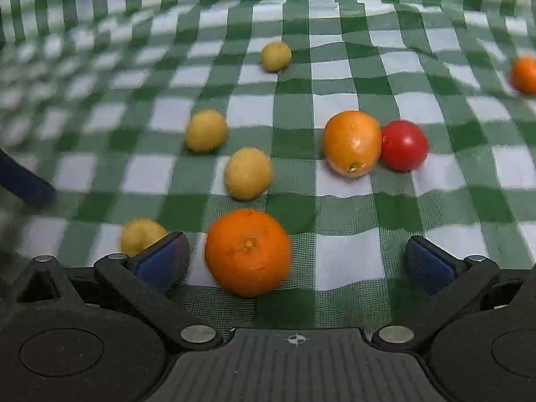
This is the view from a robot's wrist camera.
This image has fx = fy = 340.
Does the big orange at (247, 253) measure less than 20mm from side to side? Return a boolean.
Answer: False
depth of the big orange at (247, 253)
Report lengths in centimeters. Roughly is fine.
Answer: About 13cm
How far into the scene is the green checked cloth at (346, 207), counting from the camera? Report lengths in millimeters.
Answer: About 173mm
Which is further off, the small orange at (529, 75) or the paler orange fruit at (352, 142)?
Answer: The small orange
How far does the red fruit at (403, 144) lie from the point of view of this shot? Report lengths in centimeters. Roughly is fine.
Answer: About 18cm
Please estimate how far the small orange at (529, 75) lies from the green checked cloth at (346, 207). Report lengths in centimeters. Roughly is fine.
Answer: About 21cm
